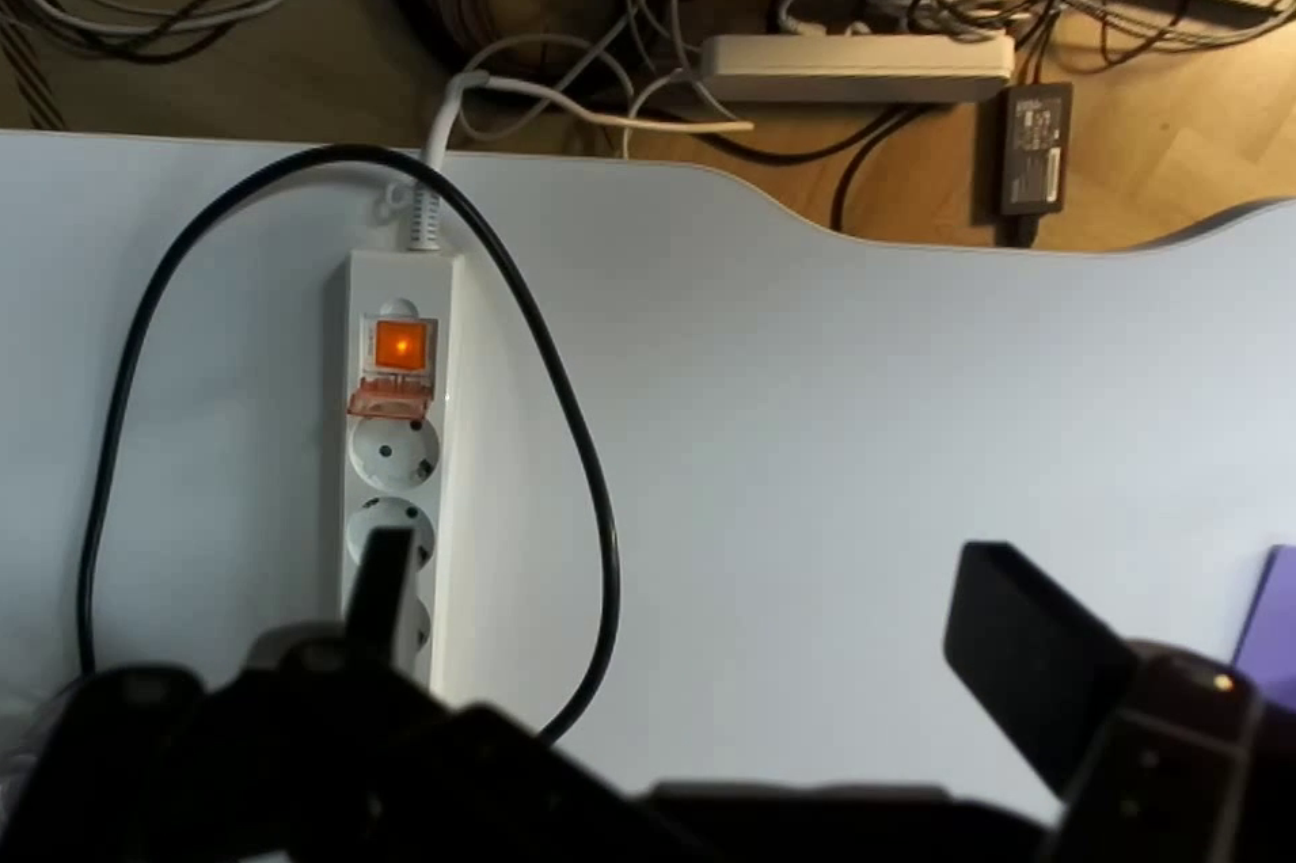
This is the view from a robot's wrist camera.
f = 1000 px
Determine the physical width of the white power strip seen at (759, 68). 0.067 m.
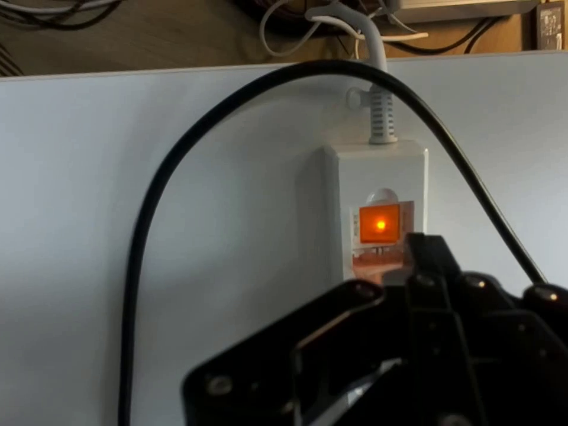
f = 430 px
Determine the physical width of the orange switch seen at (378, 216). 0.020 m.
